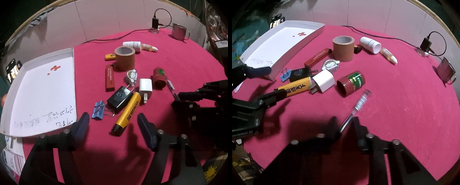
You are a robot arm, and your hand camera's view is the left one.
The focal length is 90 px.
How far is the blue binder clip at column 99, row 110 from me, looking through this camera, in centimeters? roughly 15.1 cm
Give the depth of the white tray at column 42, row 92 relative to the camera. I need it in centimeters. roughly 18.8 cm
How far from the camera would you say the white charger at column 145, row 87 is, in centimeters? roughly 15.2 cm
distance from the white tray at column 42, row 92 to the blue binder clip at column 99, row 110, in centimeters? roughly 17.7 cm
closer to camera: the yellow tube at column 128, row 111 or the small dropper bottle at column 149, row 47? the yellow tube
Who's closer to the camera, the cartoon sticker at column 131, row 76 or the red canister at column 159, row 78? the red canister
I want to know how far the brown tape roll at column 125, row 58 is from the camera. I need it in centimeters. roughly 18.9 cm
